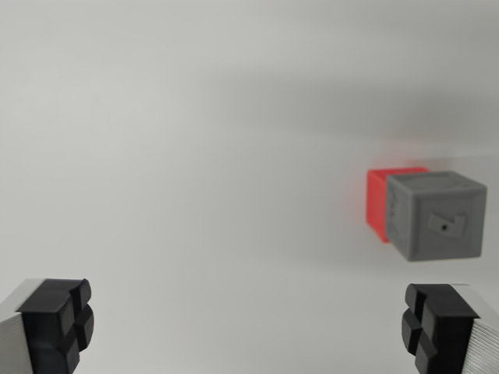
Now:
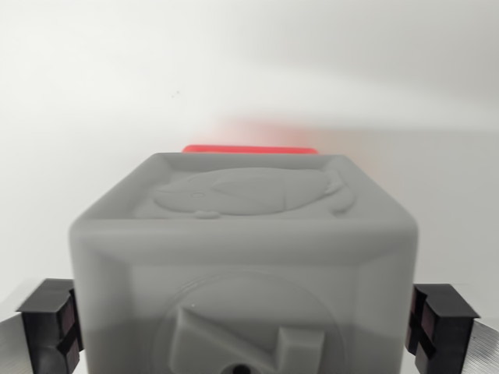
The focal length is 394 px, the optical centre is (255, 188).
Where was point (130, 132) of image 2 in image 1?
[346, 164]
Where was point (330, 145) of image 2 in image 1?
[430, 163]
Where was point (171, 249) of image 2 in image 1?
[428, 193]
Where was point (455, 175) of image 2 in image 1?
[483, 172]
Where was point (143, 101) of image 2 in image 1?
[352, 152]
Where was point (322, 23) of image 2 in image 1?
[425, 116]
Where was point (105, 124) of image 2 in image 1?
[336, 162]
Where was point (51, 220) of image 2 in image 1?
[309, 204]
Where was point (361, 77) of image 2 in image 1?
[441, 135]
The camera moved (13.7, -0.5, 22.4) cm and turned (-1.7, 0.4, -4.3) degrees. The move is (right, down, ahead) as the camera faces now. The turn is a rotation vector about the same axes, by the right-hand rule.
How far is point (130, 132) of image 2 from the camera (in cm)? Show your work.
Same point in image 1: (346, 164)
Lens distortion: small
With the camera's turn undone = (346, 164) rotated by (1.7, -0.4, 4.3) degrees = (345, 159)
Parallax in x = 345 - 130 = 215 px
Pixels from centre = 345 - 255 = 90 px
Depth = (focal length · move right - pixels from centre · move ahead) / parallax = (394 · 13.7 - 90 · 22.4) / 215 = (5397.8 - 2016) / 215 = 3381.8 / 215 = 15.7 cm
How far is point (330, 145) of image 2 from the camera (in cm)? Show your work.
Same point in image 1: (430, 163)
Lens distortion: small
With the camera's turn undone = (430, 163) rotated by (1.7, -0.4, 4.3) degrees = (429, 164)
Parallax in x = 429 - 330 = 99 px
Pixels from centre = 429 - 255 = 174 px
Depth = (focal length · move right - pixels from centre · move ahead) / parallax = (394 · 13.7 - 174 · 22.4) / 99 = (5397.8 - 3897.6) / 99 = 1500.2 / 99 = 15.2 cm
